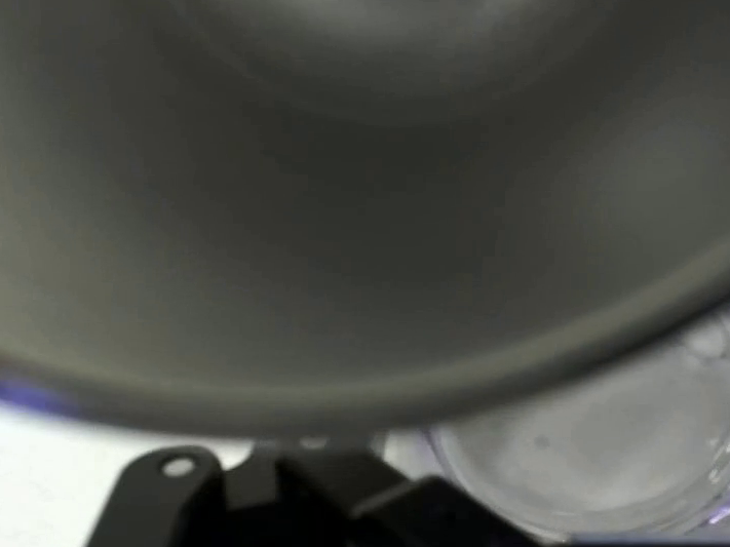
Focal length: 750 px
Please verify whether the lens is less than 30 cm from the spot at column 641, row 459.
yes
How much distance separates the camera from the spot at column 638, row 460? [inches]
Maybe 6.4 in.
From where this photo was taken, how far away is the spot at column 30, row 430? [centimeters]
It's roughly 18.2 cm from the lens.
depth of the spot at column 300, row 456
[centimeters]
Somewhere near 11.4 cm.
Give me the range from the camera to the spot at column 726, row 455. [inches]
6.2 in.
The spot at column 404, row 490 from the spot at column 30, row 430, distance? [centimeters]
Roughly 11.9 cm.
